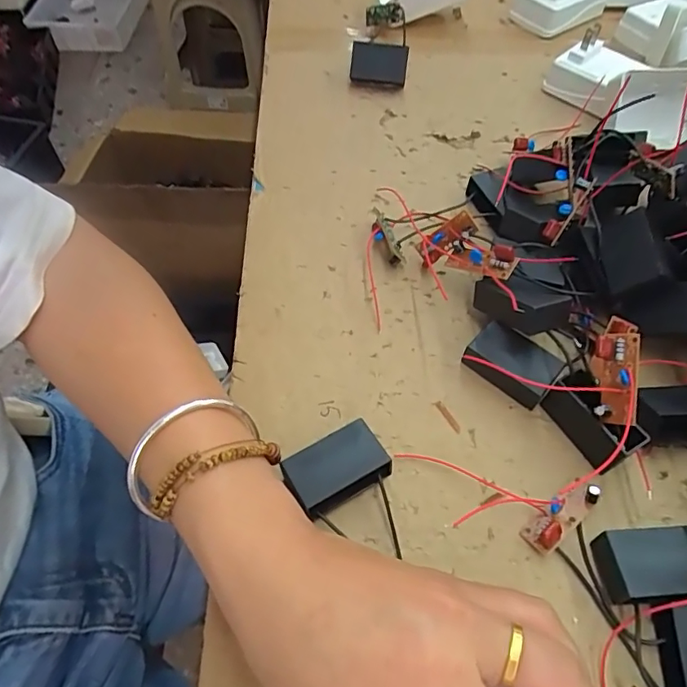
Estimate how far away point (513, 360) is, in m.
0.278
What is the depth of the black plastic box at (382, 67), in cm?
43.4
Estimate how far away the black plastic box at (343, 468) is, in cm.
25.0
